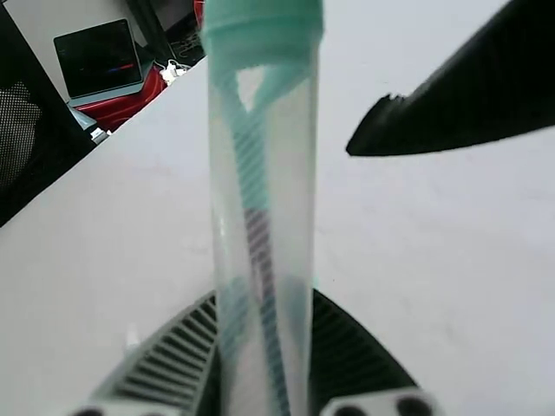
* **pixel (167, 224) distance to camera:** 37 centimeters
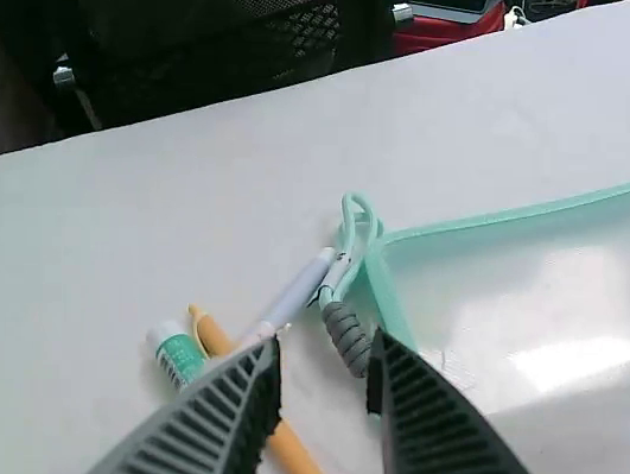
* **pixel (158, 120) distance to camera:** 47 centimeters
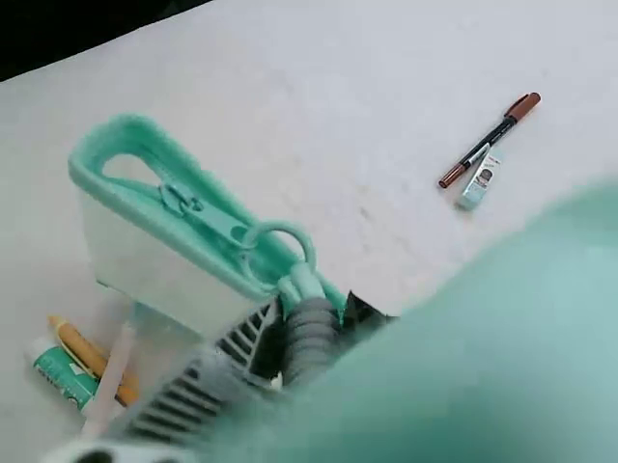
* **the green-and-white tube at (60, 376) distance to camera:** 30 centimeters
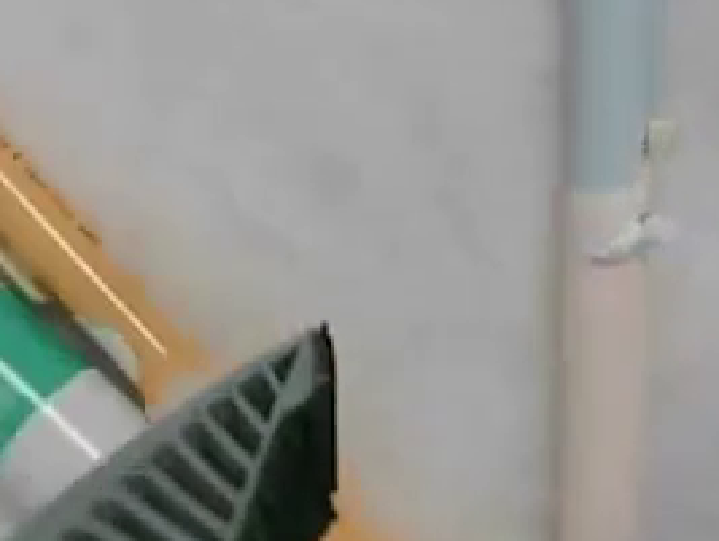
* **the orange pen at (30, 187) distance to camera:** 19 centimeters
